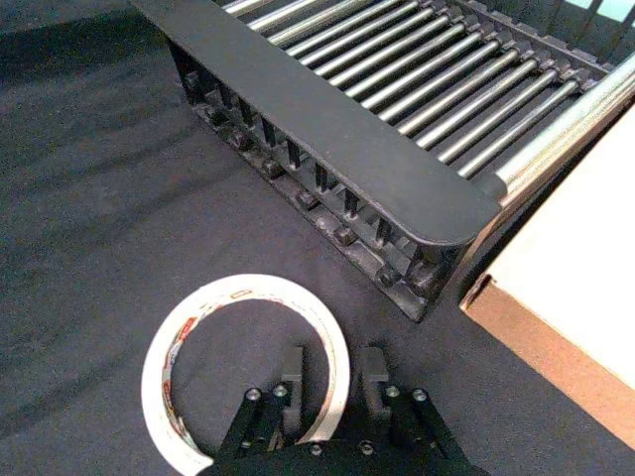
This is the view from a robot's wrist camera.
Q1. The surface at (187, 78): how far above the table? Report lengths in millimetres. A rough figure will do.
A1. 27

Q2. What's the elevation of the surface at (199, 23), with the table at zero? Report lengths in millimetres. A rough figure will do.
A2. 87

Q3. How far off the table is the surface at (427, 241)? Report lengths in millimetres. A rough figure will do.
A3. 89

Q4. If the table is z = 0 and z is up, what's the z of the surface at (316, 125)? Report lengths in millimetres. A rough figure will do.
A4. 88

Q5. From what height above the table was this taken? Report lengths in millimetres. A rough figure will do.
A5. 187

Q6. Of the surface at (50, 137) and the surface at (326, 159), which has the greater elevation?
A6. surface at (326, 159)

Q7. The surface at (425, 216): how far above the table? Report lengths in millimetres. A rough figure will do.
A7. 89

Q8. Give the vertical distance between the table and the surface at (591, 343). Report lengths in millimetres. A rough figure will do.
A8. 38

